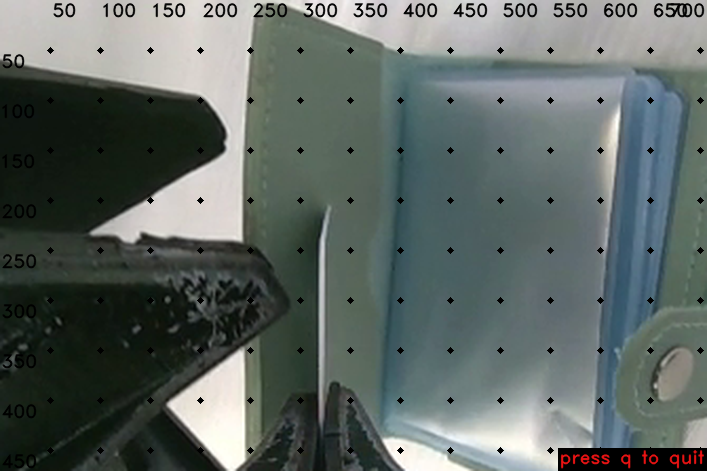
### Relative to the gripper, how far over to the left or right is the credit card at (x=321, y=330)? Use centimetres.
0.1 centimeters to the left

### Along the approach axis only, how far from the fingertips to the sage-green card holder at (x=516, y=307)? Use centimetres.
about 2.9 centimeters

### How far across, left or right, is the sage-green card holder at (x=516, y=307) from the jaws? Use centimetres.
3.9 centimeters to the right

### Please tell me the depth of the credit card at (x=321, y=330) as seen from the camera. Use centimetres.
about 16.6 centimeters

